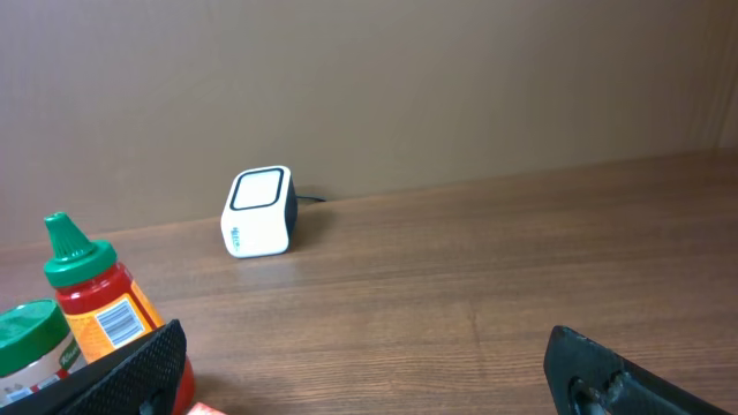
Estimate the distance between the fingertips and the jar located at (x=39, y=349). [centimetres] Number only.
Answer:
33.0
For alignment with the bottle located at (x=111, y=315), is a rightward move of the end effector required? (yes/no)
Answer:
No.
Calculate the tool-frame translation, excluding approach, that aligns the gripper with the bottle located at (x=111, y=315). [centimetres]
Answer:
left: 17.5, down: 10.3
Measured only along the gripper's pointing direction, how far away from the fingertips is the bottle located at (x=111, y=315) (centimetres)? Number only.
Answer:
12.7
